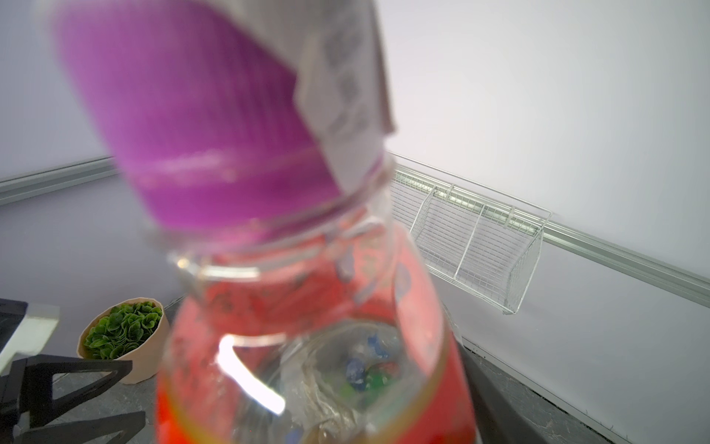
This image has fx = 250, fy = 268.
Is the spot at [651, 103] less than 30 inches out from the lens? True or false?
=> True
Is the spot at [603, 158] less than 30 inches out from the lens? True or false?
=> True
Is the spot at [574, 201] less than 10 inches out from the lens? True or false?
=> False
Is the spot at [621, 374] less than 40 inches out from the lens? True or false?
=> True
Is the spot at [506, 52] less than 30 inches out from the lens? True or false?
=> True
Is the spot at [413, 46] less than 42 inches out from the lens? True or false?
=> True
